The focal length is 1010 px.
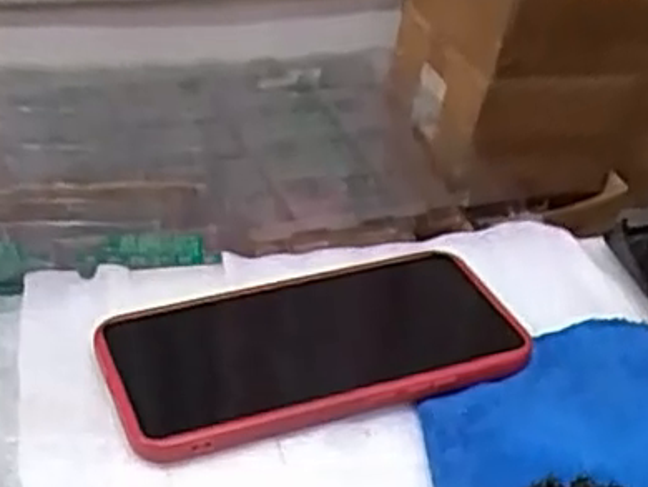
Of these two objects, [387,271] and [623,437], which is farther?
[387,271]

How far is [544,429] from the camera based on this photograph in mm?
384

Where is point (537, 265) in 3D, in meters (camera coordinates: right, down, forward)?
(0.101, 0.011, 0.482)

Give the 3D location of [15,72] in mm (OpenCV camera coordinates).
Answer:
(-474, -259, 1587)

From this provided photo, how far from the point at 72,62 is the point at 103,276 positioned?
50.03 inches

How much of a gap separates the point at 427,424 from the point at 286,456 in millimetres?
54

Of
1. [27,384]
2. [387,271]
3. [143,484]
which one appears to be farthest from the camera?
[387,271]

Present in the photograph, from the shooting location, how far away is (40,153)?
149.0 cm

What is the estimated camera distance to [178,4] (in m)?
1.628

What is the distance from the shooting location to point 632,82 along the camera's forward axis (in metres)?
1.592

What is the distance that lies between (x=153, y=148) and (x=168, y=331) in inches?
43.76

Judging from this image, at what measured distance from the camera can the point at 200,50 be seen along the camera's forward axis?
171.1cm

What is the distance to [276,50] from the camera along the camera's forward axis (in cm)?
168.3

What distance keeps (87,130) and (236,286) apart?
3.704 ft

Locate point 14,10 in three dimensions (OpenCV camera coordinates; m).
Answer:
(-0.455, -0.337, 1.526)

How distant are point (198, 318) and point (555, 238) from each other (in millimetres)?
180

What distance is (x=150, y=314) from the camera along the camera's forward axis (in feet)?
1.355

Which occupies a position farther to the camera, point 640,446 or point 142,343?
point 142,343

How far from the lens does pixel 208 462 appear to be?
1.182ft

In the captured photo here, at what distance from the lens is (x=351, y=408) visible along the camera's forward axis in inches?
14.93

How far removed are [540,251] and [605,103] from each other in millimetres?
1182

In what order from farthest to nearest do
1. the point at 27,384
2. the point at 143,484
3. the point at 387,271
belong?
the point at 387,271 > the point at 27,384 > the point at 143,484
